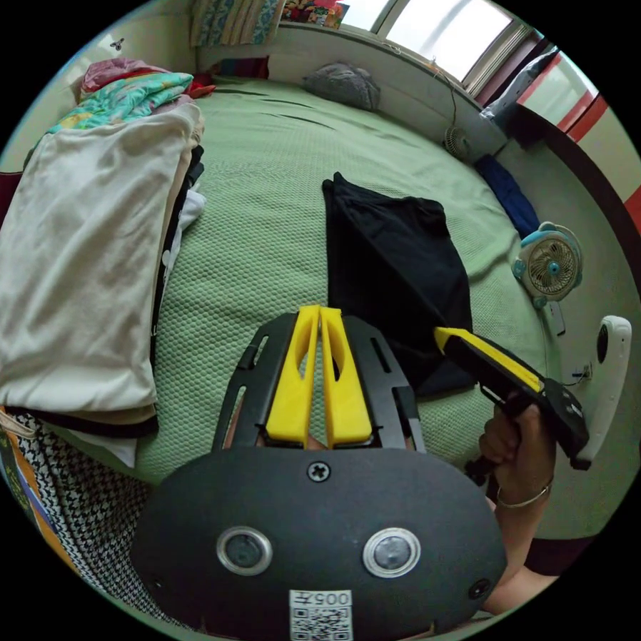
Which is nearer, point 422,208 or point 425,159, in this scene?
point 422,208

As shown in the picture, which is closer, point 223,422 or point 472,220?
point 223,422

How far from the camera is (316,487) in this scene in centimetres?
4.3

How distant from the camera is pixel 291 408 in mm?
70

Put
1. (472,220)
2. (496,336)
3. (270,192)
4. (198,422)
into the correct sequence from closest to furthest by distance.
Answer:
(198,422)
(270,192)
(496,336)
(472,220)

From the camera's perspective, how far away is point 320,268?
0.25m

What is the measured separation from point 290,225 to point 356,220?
101 mm

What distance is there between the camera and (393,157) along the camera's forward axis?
0.45 m

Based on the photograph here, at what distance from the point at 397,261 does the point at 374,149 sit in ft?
1.38

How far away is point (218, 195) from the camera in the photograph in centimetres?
23.0

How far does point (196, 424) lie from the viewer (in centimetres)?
16.6

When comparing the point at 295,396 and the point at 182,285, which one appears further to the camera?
the point at 182,285

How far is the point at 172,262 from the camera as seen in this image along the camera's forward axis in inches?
6.97

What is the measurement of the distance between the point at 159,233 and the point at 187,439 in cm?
19.6

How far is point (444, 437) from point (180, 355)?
0.35 metres

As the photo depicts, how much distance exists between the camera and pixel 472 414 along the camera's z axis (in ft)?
0.80

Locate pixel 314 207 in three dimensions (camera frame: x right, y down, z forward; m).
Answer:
(-0.010, -0.169, 0.272)

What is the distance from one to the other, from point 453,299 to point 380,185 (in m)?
0.27

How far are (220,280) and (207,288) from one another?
16mm

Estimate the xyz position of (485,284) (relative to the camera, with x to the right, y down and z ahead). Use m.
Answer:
(0.372, -0.081, 0.354)

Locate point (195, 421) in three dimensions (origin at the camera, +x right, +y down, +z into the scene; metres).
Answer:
(-0.128, 0.103, 0.167)

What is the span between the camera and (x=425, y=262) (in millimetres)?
303

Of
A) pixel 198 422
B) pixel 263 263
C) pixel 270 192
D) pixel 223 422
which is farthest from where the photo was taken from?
pixel 270 192
